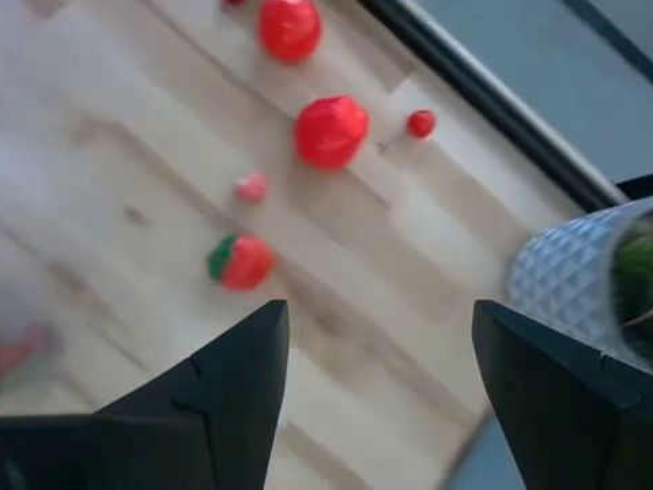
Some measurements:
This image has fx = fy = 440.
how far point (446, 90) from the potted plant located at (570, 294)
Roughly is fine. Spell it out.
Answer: Twenty-two centimetres.
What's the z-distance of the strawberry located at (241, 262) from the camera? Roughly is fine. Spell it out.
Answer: Thirty-three centimetres.
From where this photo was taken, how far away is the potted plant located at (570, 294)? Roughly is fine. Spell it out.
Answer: Thirty centimetres.
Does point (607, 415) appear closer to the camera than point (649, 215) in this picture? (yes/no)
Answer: Yes.
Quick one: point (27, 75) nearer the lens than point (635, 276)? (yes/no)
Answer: No.
